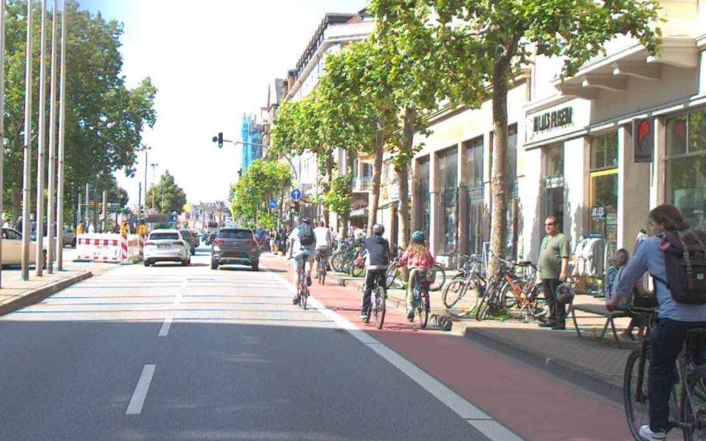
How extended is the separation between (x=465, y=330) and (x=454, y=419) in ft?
26.7

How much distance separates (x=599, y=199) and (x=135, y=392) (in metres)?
19.8

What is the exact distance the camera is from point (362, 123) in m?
36.1

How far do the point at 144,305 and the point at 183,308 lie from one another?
1221mm

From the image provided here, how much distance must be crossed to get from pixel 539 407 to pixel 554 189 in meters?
21.4

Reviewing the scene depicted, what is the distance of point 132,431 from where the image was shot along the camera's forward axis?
7883mm

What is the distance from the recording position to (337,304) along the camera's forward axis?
881 inches

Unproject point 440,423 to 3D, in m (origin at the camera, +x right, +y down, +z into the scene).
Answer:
(0.70, 1.57, 8.66)

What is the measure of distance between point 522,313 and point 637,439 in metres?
9.62

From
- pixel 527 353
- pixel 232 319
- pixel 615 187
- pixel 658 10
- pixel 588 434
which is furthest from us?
pixel 615 187

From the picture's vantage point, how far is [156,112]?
2935 inches

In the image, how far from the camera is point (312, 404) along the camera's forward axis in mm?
9217

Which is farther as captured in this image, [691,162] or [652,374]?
[691,162]

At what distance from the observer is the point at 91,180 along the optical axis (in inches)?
3052

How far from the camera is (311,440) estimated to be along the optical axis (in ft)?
25.0

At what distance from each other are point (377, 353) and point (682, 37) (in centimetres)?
1080

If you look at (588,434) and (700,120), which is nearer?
(588,434)

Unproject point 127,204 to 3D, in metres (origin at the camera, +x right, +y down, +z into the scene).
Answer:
(-13.17, -0.92, 60.73)

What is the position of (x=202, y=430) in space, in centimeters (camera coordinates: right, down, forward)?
(-116, 154, 803)

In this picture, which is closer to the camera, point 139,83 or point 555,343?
point 555,343

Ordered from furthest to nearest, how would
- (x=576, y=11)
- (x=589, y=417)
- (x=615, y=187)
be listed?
(x=615, y=187) > (x=576, y=11) > (x=589, y=417)

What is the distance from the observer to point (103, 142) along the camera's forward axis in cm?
7251

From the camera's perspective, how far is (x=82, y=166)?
75220 millimetres
